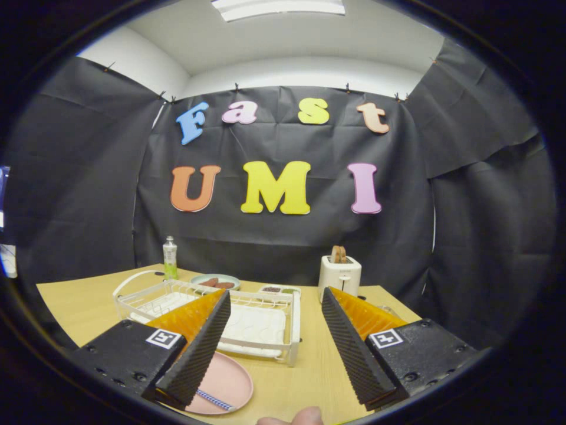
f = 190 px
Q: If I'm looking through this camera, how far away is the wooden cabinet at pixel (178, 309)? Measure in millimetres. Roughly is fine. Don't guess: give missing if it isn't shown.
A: missing
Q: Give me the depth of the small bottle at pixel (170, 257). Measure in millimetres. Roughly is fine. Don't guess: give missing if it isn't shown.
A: approx. 620mm
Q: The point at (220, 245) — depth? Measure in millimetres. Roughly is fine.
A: approx. 889mm
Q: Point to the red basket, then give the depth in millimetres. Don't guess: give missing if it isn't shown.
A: missing
